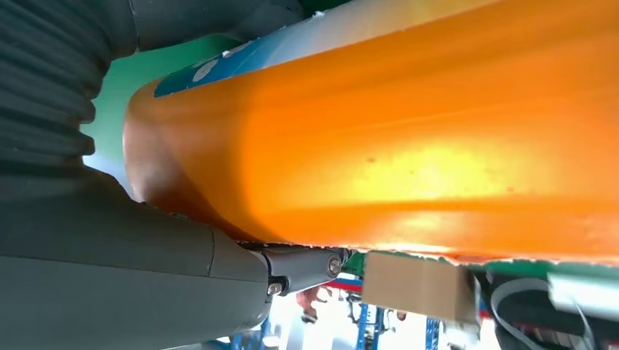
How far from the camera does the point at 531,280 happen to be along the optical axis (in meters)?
0.549

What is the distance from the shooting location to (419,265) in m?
0.679
